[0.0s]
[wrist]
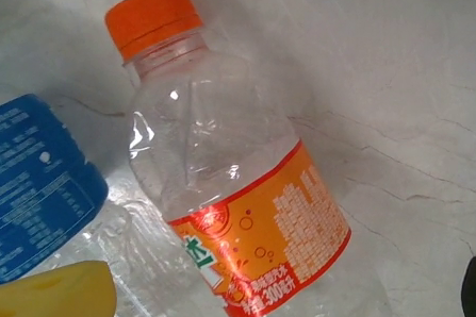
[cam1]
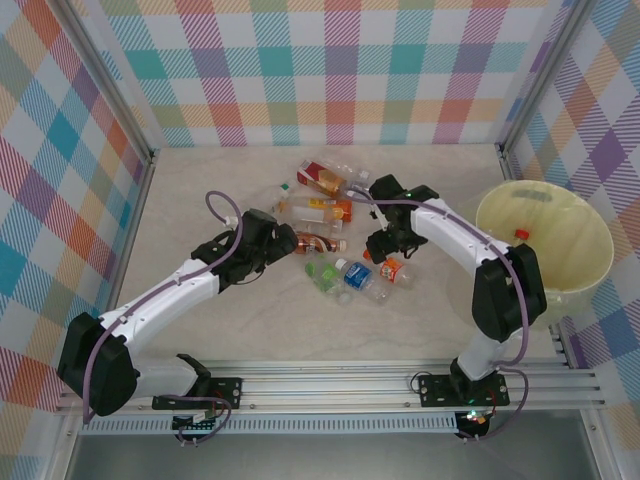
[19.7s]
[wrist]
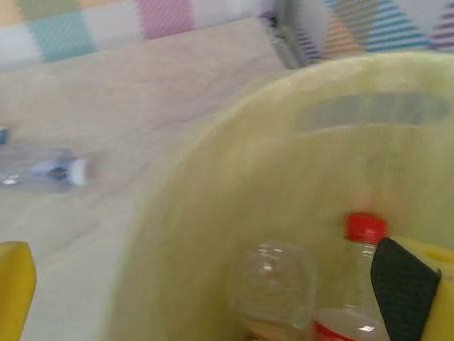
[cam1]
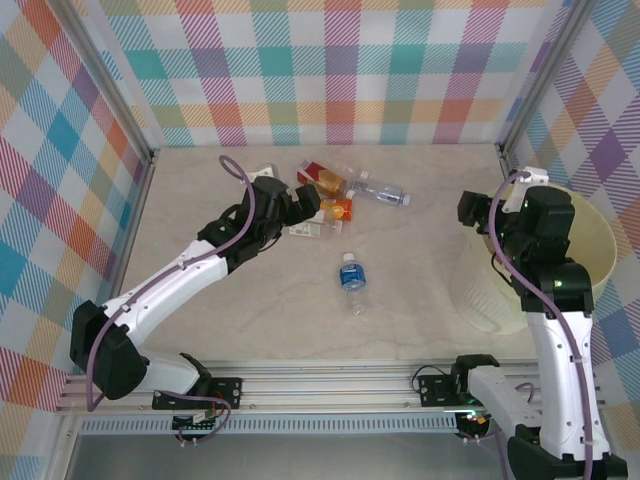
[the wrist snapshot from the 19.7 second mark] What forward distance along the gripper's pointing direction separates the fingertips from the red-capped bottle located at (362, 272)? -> 13.8 cm
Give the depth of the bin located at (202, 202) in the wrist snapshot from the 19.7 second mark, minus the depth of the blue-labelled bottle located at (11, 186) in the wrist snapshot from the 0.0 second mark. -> 6.9 cm
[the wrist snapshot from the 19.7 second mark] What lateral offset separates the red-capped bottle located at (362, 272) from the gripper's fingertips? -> Right: 12.0 cm
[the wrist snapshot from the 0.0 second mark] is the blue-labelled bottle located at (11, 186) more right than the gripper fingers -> No
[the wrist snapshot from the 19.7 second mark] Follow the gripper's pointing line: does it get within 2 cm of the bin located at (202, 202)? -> No
